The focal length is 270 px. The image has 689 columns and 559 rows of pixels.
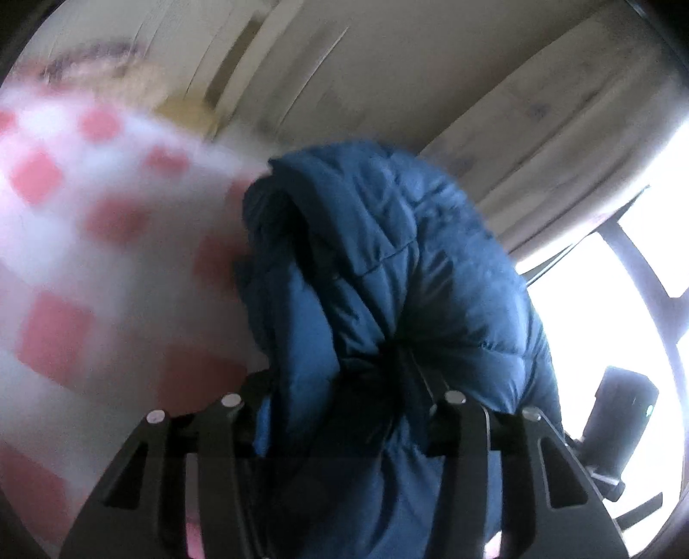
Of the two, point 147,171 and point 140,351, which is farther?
point 147,171

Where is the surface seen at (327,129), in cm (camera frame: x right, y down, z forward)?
(-6.1, -57.8, 88.0)

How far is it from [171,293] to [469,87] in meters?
1.17

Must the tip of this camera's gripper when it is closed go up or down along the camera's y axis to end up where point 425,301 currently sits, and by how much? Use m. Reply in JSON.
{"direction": "up", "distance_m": 0.025}

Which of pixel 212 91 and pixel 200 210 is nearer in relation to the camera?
pixel 200 210

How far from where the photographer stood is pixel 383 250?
12.6cm

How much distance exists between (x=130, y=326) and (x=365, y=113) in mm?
1004

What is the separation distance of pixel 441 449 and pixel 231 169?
0.35m

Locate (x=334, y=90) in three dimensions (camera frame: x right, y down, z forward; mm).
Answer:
(-33, -682, 764)

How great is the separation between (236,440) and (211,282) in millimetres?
159

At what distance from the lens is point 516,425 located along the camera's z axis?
62 mm

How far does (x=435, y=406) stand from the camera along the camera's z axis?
76 mm

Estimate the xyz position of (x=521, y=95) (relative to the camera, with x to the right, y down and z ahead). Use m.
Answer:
(0.611, -0.646, 0.583)

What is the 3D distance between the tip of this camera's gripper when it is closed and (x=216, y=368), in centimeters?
9.4

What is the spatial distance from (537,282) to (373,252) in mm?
1097

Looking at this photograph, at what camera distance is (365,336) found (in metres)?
0.12

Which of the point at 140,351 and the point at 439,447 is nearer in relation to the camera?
the point at 439,447

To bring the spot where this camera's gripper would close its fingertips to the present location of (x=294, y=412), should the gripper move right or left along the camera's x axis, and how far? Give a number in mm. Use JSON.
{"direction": "left", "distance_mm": 19}

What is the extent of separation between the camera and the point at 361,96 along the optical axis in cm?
79.5

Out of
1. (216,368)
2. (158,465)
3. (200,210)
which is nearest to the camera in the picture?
(158,465)

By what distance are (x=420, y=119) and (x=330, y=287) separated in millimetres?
1050

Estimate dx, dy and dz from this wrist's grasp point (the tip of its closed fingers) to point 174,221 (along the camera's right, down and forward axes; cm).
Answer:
(-15.3, -9.0, 7.0)

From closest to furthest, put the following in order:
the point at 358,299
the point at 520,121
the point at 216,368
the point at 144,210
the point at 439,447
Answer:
the point at 439,447, the point at 358,299, the point at 216,368, the point at 144,210, the point at 520,121

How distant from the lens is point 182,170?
24.1 cm

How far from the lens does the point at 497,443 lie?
0.205ft

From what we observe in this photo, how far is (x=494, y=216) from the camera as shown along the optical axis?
623 mm

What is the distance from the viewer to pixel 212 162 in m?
0.28
